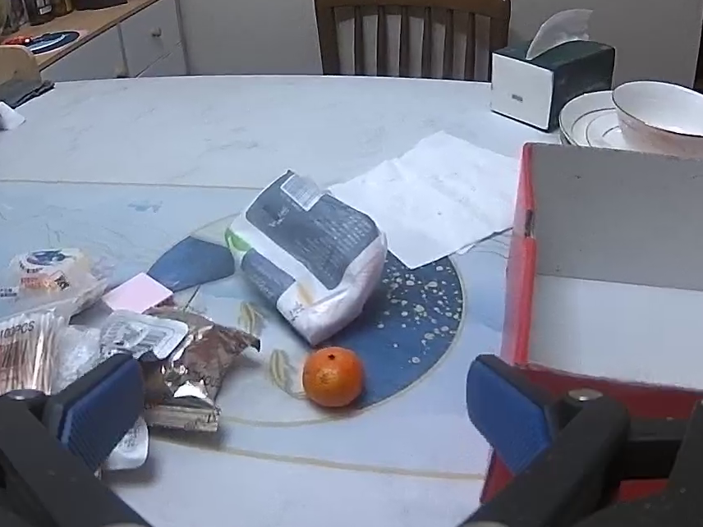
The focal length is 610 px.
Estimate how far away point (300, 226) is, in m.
0.422
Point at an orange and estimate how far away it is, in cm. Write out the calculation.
Position in the image: (331, 373)
Edge pixels: (302, 378), (364, 378)
Apparent size = 364 - 302 = 62 px
Physical size ≈ 3.6 cm
Distance from the camera = focal length · physical size / apparent size = 610 · 3.6 / 62 = 35.4 cm
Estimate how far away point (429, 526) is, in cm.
27.9
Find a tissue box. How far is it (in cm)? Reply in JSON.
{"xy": [532, 91], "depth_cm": 62.8}
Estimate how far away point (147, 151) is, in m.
0.673
